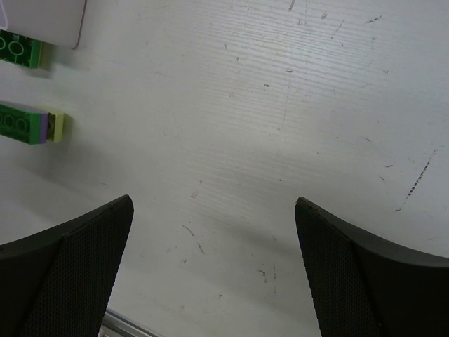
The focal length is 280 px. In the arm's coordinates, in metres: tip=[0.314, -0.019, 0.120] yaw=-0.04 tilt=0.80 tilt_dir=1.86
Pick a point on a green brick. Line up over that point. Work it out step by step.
Green brick: pixel (19, 123)
Where the gripper would land: (256, 175)
Offset right in the image ~ -0.232 m
Offset up in the image ~ 0.047 m
Image right, in the arm's axes = (cos(yaw), sin(yaw)) = (cos(-0.04), sin(-0.04)) = (0.999, -0.040)
Image up, in the arm's axes = (-sin(yaw), cos(yaw)) = (0.040, 0.999)
Move = offset right * image right + offset up * image up = -0.232 * (0.999, -0.040) + 0.047 * (0.040, 0.999) = (-0.230, 0.056) m
New position = tip + move = (0.314, -0.019) + (-0.230, 0.056) = (0.084, 0.037) m
Distance to move = sqrt((-0.230)**2 + 0.056**2) = 0.237 m
Lined up already (within 0.02 m)? 0.237 >= 0.02, so no
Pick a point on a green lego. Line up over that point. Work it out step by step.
Green lego: pixel (19, 49)
Where the gripper would land: (256, 175)
Offset right in the image ~ -0.248 m
Offset up in the image ~ 0.123 m
Image right, in the arm's axes = (cos(yaw), sin(yaw)) = (cos(-0.04), sin(-0.04)) = (0.999, -0.040)
Image up, in the arm's axes = (-sin(yaw), cos(yaw)) = (0.040, 0.999)
Move = offset right * image right + offset up * image up = -0.248 * (0.999, -0.040) + 0.123 * (0.040, 0.999) = (-0.243, 0.133) m
New position = tip + move = (0.314, -0.019) + (-0.243, 0.133) = (0.071, 0.114) m
Distance to move = sqrt((-0.243)**2 + 0.133**2) = 0.277 m
Lined up already (within 0.02 m)? 0.277 >= 0.02, so no
